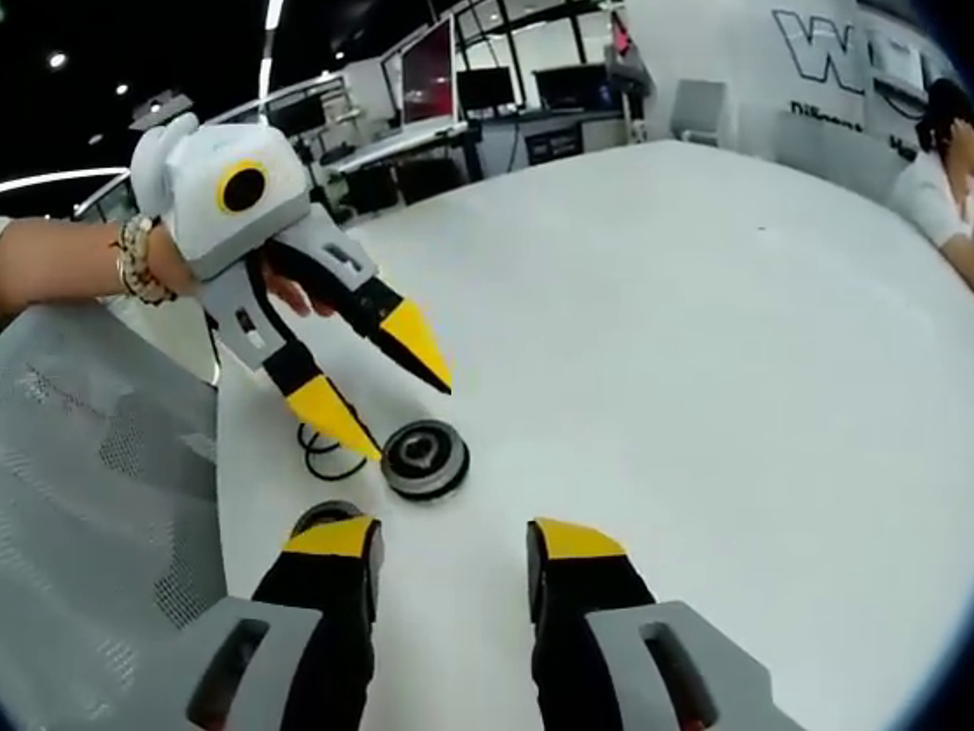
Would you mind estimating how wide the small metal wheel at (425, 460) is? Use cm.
4.0

